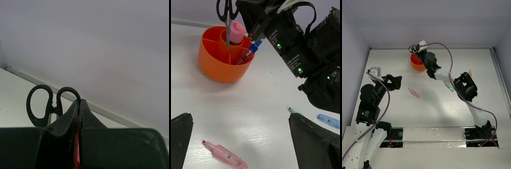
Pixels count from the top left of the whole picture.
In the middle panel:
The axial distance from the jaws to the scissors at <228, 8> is 0.304 meters.
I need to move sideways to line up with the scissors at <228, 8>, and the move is 0.034 meters to the left.
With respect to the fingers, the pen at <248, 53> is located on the right.
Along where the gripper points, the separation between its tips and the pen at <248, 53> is 0.315 meters.
